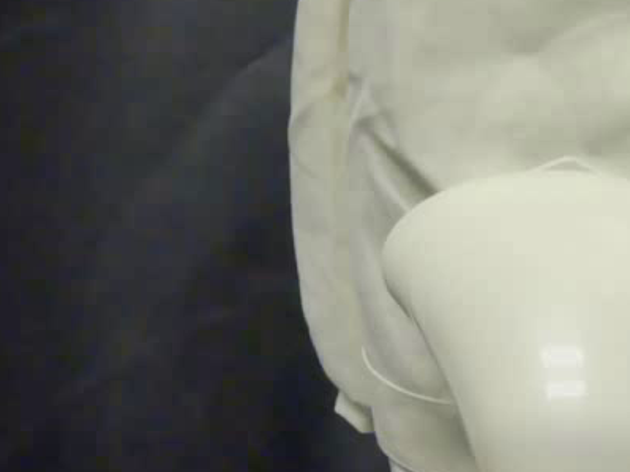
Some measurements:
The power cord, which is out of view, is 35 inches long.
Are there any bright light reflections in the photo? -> Yes, there are bright reflections at the lower right.
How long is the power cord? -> 35 inches
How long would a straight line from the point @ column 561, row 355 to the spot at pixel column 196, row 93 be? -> I'd say 34.3 cm.
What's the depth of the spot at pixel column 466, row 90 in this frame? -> 14.9 cm or so.
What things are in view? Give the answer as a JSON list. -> ["glossy white rounded object", "pale creased material", "dark background surface"]
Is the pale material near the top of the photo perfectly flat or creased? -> It is creased, with visible folds.
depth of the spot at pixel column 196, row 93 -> Roughly 36.2 cm from the viewpoint.
